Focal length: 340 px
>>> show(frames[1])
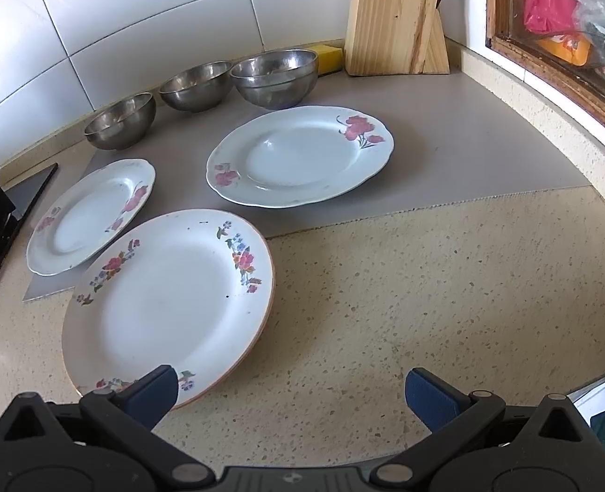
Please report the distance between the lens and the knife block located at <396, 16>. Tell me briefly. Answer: Estimated at 388 millimetres.
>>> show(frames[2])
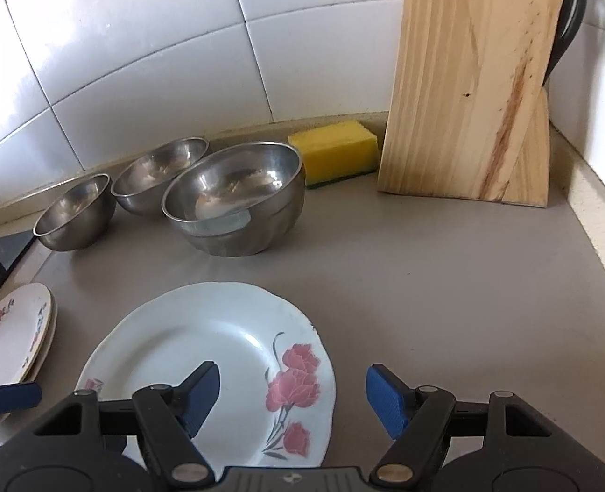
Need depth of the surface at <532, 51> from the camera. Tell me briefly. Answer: Estimated at 169 millimetres.
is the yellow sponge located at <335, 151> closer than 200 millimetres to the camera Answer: Nope
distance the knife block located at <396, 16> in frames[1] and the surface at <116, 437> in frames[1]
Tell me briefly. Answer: Around 515 millimetres.
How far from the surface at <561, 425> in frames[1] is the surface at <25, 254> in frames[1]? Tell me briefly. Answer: ~487 millimetres
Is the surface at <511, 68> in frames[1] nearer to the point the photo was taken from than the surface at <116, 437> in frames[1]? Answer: Nope
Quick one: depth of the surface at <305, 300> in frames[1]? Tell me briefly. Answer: Around 219 millimetres.
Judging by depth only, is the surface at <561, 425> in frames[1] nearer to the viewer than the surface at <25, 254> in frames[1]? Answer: Yep
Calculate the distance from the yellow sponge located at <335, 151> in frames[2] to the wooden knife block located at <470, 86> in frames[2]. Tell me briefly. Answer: 135 millimetres or so.
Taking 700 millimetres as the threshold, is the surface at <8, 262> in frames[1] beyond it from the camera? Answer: Nope
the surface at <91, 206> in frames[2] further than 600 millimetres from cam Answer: Nope
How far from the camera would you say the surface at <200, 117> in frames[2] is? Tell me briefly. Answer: Somewhere near 384 millimetres.
